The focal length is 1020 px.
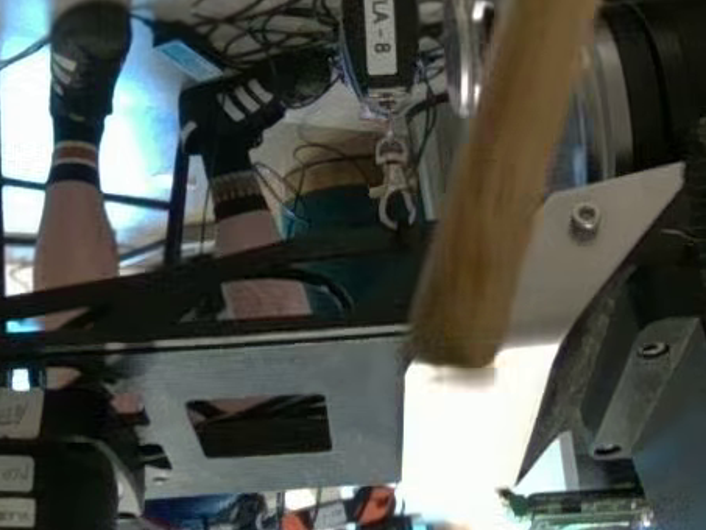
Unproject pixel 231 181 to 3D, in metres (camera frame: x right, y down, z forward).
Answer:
(-0.199, -0.135, 1.615)

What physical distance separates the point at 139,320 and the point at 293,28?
115.7cm

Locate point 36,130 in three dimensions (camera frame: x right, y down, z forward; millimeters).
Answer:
(-531, -225, 1637)

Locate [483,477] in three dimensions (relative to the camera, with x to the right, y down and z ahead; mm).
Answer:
(53, 89, 434)

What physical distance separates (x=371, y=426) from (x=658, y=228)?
12.9 centimetres

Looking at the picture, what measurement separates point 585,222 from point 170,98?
1.30 m

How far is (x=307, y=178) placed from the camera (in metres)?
1.72

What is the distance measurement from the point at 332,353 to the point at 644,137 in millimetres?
165

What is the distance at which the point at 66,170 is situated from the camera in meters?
1.46

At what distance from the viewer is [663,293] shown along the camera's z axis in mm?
351

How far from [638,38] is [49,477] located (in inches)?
11.61

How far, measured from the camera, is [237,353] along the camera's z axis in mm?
349

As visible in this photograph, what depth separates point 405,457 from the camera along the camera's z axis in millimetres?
419

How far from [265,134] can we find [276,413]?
3.935ft

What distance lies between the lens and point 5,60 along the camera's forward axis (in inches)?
56.58

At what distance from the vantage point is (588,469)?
49.0cm

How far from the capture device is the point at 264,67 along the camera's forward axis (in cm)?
150.6

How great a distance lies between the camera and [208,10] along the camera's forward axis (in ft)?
4.50
